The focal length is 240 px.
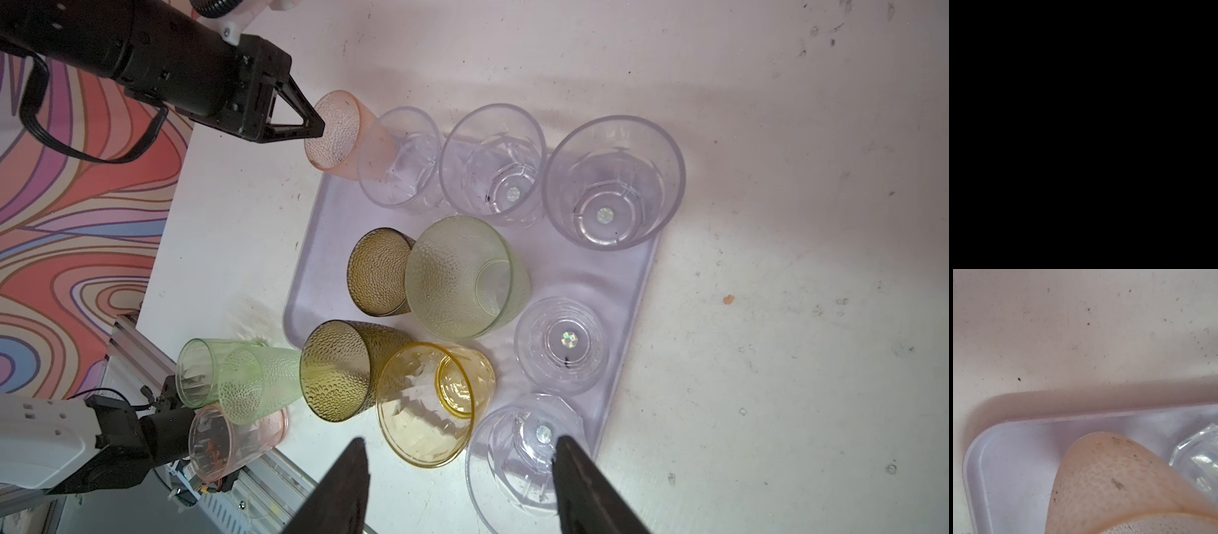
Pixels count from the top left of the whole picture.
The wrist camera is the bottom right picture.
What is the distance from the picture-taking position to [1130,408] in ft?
0.523

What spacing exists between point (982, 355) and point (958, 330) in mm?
18

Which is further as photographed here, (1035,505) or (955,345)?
(1035,505)

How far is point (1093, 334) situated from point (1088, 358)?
1.2 cm

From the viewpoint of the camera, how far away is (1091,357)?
14.9 cm

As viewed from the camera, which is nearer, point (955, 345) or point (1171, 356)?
point (955, 345)

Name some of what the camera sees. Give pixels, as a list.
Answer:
- pink glass (1128, 533)

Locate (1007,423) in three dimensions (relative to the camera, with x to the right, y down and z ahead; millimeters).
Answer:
(-48, 13, 143)

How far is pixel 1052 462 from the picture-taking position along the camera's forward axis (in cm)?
15.9

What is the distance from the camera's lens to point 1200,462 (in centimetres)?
17.8

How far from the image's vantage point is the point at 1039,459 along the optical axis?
0.513 ft

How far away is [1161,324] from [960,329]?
114 mm

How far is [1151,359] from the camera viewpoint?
156mm

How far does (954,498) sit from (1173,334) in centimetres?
17.3

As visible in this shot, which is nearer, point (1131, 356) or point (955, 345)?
point (955, 345)

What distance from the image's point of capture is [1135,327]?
149 millimetres

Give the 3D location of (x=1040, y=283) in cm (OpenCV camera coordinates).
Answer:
(-2.5, -5.9, 13.5)

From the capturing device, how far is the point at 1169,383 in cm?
16.2
